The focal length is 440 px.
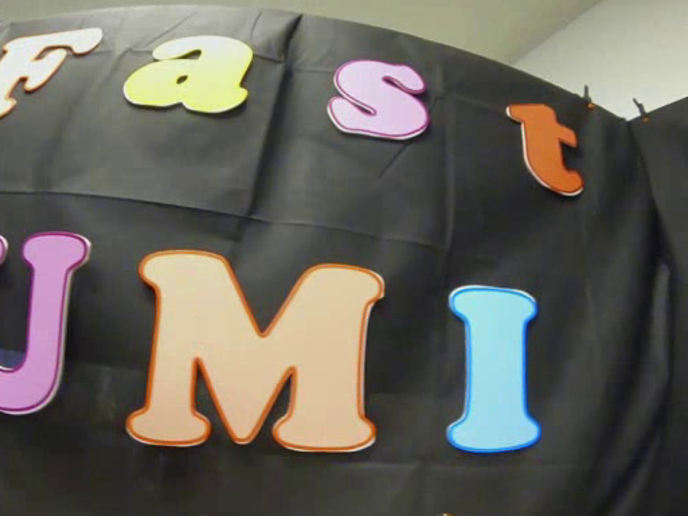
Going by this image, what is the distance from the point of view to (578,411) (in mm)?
648

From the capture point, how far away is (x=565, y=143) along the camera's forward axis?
953mm

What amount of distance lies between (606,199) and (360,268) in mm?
675

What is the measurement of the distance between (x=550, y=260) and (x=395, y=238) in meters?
0.33

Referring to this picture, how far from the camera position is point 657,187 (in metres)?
0.93

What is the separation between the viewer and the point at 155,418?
531 mm

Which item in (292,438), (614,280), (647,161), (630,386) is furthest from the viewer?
(647,161)

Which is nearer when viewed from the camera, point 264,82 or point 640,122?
point 264,82

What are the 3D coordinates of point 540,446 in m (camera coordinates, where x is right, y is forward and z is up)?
(0.340, 0.608, -0.343)

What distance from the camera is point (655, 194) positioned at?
36.64 inches

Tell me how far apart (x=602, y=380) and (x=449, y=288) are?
14.51 inches

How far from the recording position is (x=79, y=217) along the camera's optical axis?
591 mm

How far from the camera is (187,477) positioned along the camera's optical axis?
516 millimetres

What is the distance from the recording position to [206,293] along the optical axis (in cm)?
61.2

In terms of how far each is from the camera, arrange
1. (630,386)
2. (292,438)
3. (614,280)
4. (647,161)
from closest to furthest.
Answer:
(292,438) → (630,386) → (614,280) → (647,161)

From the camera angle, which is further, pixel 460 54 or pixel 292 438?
pixel 460 54

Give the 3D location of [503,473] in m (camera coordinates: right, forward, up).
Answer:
(0.265, 0.579, -0.380)

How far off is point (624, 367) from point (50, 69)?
1.30 meters

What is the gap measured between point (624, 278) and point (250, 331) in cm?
77.8

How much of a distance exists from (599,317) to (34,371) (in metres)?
1.01

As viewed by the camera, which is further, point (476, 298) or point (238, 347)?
point (476, 298)

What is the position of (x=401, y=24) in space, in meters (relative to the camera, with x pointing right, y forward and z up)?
(0.332, 2.156, 1.561)

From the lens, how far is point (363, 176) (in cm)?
76.9
